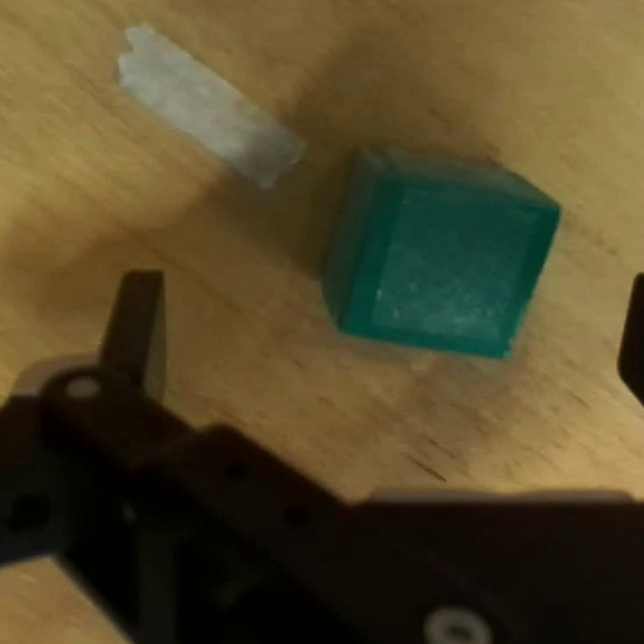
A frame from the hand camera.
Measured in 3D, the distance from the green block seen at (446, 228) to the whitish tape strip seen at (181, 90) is 5.6 cm.
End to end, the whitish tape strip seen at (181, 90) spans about 3.8 cm.
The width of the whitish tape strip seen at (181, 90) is 1.3 cm.
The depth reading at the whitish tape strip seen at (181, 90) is 16.4 cm.
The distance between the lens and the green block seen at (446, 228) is 14.7 cm.
